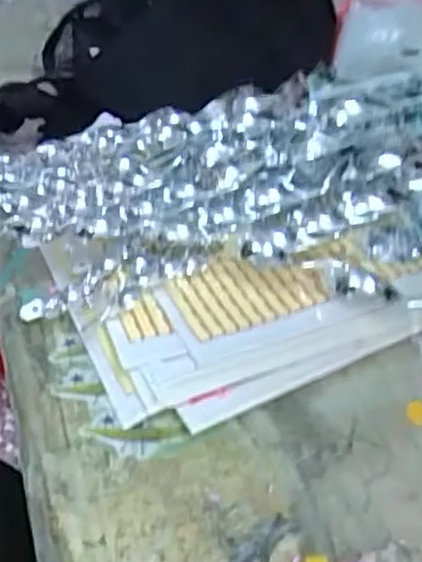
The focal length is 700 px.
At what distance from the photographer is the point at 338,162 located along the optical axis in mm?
490

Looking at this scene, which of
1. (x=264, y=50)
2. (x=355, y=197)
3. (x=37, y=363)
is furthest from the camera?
(x=264, y=50)

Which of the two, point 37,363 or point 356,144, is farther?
point 356,144

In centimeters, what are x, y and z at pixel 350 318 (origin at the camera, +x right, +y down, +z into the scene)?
(8.3, 2.3, 42.9)

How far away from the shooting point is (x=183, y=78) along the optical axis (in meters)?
0.551

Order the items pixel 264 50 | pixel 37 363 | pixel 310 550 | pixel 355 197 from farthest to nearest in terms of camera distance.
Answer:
pixel 264 50 > pixel 355 197 > pixel 37 363 > pixel 310 550

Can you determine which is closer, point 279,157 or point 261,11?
point 279,157

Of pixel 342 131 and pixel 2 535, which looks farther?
pixel 342 131

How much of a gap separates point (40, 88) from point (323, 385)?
32.9 cm

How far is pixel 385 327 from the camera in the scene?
1.419 ft

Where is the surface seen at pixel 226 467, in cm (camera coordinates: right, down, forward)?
(0.8, 9.9, 36.7)

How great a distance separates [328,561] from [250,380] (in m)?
0.105

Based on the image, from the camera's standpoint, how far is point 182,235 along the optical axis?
1.410 ft

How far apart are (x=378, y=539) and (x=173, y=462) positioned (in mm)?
110

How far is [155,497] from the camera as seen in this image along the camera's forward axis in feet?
1.156

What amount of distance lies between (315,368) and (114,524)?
14.7cm

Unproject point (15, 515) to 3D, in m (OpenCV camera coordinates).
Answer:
(-0.128, 0.153, 0.444)

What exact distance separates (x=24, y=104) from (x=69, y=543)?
34.5cm

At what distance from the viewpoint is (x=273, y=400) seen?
1.299 ft

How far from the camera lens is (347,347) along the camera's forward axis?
421 mm

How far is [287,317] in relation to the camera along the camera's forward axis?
0.426 m

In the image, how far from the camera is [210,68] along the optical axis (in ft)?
1.824

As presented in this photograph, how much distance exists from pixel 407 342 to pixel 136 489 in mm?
189
